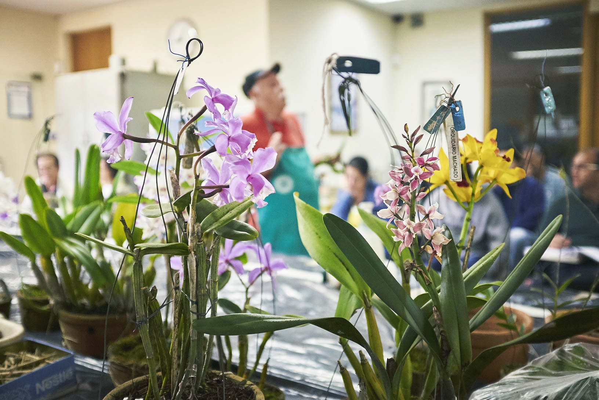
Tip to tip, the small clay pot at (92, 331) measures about 16 cm.
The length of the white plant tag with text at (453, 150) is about 12 cm.
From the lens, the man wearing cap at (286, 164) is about 345 cm away.
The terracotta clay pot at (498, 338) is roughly 16 cm across.
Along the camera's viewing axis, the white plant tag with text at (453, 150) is 119 cm out.
